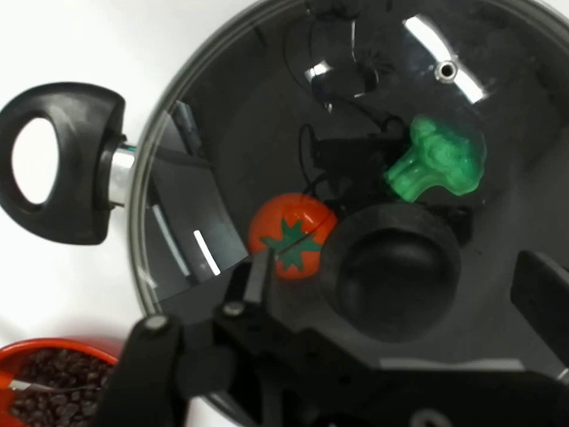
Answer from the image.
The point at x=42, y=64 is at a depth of 31.1 centimetres.
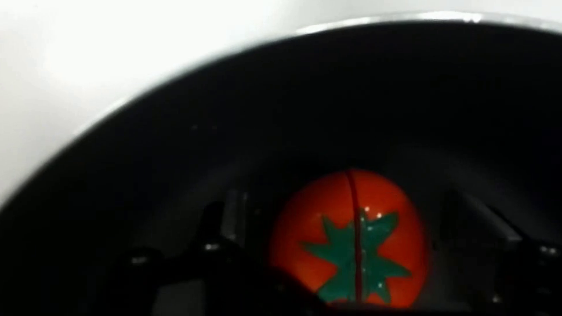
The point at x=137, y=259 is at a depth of 10.6 centimetres.
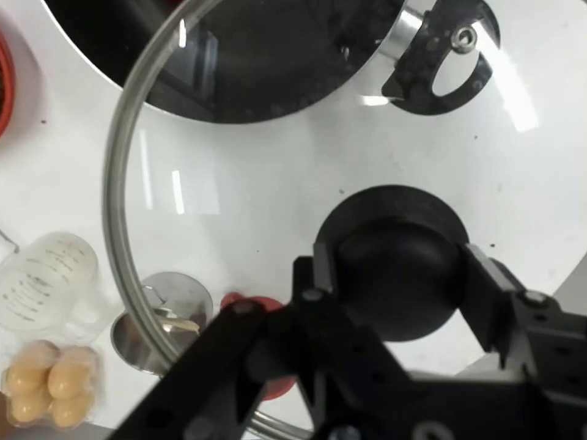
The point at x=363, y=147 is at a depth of 43.0 centimetres.
